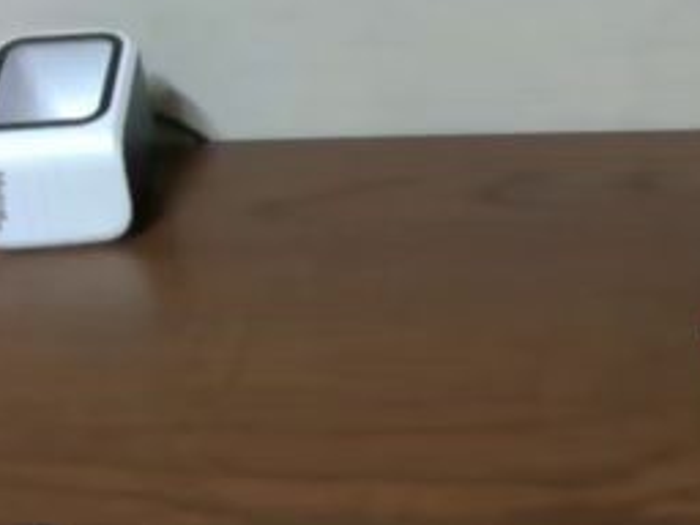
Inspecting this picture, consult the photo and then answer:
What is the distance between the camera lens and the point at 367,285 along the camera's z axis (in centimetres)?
46.5

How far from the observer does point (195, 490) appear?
0.351 meters

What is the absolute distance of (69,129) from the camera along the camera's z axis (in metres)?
0.506

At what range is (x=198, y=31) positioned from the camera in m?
0.605

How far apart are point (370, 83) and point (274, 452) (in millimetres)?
316

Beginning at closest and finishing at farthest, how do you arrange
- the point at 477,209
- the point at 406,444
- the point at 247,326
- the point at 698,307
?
the point at 406,444
the point at 698,307
the point at 247,326
the point at 477,209

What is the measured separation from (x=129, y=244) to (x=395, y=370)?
0.654 ft

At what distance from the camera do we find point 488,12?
56.9 centimetres

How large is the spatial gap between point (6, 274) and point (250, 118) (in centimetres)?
19.7

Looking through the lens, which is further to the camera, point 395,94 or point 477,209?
point 395,94

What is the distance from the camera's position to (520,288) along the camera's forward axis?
0.446 m

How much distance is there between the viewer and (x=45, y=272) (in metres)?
0.512

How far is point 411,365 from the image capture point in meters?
0.402

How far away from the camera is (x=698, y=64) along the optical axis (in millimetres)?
567

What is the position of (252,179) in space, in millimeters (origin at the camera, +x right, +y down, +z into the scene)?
(-59, -53, 589)

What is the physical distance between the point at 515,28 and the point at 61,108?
0.909 ft

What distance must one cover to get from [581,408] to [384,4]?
322 millimetres

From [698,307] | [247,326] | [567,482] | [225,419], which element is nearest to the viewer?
[567,482]

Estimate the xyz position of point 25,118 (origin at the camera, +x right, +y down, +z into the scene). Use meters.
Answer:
(-0.173, -0.078, 0.520)

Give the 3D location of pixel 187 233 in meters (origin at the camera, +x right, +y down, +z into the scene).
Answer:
(-0.090, -0.016, 0.534)

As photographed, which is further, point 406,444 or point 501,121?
point 501,121

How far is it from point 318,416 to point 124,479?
0.255 ft

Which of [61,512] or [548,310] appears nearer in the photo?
[61,512]
